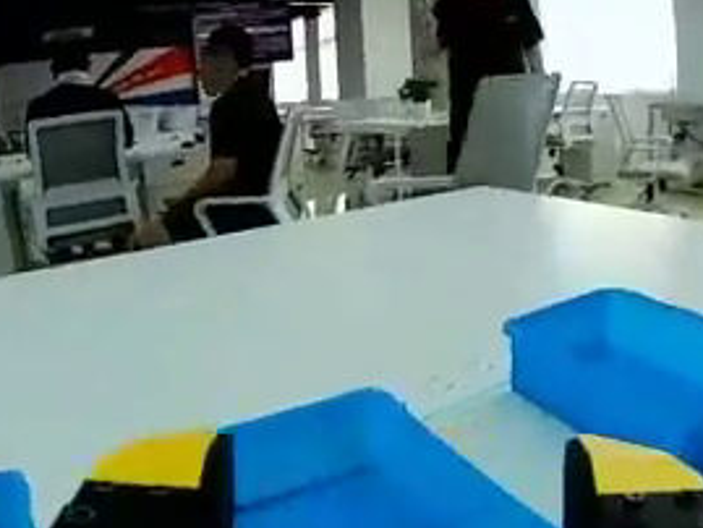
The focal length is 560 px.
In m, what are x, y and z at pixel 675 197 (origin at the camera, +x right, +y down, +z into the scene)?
(2.613, -0.474, 3.882)

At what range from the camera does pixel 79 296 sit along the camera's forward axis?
66.1 cm

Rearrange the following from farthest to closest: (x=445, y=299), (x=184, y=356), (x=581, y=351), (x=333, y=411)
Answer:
(x=445, y=299) → (x=184, y=356) → (x=581, y=351) → (x=333, y=411)

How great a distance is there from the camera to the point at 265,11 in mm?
2996

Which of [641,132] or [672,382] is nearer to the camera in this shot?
[672,382]

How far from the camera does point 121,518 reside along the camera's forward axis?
3.14 inches

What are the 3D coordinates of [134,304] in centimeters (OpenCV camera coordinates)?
(-26.1, 5.4, 62.9)

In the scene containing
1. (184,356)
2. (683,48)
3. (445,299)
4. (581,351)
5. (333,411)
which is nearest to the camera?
(333,411)

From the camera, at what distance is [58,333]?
547 millimetres

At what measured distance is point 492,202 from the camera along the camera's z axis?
102.3 centimetres

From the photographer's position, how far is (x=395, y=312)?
0.568 m

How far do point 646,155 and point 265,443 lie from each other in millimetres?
4440

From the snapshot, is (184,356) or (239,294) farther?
(239,294)

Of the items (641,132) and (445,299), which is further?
(641,132)

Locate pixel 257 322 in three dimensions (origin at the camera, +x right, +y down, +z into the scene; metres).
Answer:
(-0.097, 0.062, 0.563)

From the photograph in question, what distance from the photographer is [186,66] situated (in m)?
5.016

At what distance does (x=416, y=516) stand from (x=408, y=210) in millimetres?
778

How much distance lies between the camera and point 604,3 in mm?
4195

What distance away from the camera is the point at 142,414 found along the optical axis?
398 mm

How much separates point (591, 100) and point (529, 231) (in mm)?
3907

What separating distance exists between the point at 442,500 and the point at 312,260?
0.527m

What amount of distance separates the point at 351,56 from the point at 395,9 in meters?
0.708

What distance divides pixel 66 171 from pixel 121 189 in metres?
0.280
